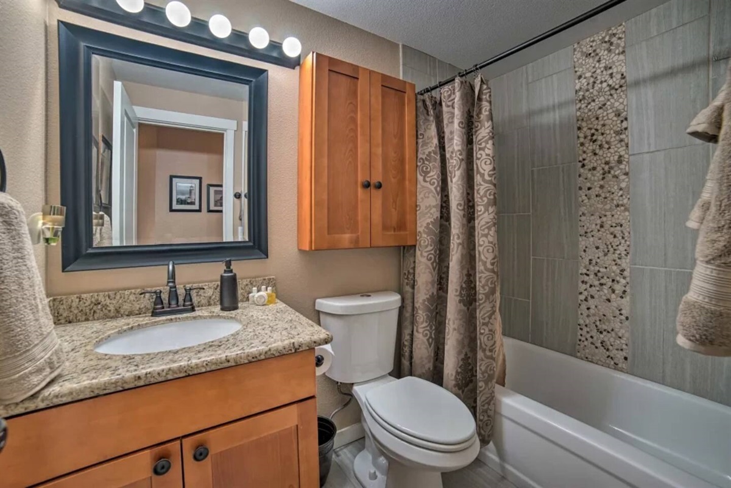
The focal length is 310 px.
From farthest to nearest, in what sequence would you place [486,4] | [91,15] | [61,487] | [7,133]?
1. [486,4]
2. [91,15]
3. [7,133]
4. [61,487]

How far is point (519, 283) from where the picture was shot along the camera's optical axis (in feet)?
6.82

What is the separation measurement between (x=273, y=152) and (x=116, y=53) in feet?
2.12

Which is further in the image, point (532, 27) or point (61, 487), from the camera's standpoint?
point (532, 27)

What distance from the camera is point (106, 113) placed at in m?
1.17

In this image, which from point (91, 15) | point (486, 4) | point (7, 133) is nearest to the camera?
point (7, 133)

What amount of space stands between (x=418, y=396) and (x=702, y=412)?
47.5 inches

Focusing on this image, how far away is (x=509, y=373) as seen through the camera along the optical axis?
2.01 meters

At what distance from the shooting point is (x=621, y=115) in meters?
1.61

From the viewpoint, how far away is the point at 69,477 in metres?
0.67

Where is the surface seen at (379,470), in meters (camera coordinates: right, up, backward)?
(0.06, -0.98, -1.35)

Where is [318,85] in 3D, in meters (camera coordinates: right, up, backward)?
(-0.21, 0.71, -1.40)

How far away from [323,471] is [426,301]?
0.91 metres

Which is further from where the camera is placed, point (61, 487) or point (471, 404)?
point (471, 404)

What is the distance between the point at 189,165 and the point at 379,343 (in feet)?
3.85

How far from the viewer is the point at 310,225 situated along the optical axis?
1416mm

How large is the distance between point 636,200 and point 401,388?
58.4 inches

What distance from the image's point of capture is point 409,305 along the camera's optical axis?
68.9 inches

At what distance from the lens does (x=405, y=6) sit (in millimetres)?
1533

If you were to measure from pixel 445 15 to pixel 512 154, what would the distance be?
96 cm

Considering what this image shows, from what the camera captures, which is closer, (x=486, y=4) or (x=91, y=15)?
(x=91, y=15)

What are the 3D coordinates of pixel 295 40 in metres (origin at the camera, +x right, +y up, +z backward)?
(-0.32, 0.93, -1.43)

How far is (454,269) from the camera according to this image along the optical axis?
4.90 feet
